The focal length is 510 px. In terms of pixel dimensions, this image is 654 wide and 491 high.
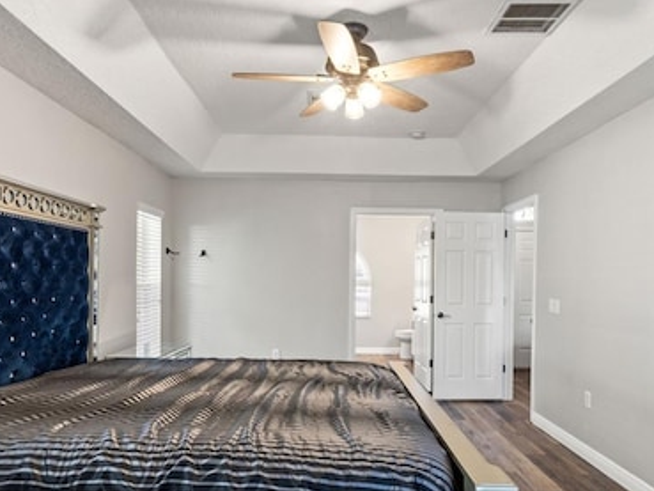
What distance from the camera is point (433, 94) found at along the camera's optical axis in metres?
4.11

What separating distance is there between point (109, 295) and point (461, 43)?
3.05 m

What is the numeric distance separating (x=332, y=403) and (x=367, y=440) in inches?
19.6

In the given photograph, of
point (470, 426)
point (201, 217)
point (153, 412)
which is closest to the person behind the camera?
point (153, 412)

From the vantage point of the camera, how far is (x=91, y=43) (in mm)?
2821

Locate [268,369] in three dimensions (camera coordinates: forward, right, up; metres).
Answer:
(3.01, -0.35, -0.75)

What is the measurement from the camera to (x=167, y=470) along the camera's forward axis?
5.11 ft

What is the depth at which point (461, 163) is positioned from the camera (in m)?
5.33

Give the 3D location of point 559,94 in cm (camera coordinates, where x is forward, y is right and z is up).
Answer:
(342, 152, 97)

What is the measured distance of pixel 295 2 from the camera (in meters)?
2.85

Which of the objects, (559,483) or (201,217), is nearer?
(559,483)

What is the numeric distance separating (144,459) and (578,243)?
360 centimetres

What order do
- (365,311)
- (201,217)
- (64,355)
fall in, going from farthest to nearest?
(365,311) → (201,217) → (64,355)

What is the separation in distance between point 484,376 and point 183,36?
170 inches

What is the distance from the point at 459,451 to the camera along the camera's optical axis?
1.76 metres

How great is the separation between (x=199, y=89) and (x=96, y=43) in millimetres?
1311

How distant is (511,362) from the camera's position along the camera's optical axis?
545cm

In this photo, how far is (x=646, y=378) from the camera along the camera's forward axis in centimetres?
305

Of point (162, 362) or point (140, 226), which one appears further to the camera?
point (140, 226)

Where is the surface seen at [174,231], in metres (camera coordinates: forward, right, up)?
(5.70, -1.68, 0.13)

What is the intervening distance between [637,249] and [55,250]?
356cm

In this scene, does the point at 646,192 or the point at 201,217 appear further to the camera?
the point at 201,217

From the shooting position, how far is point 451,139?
5.30 meters
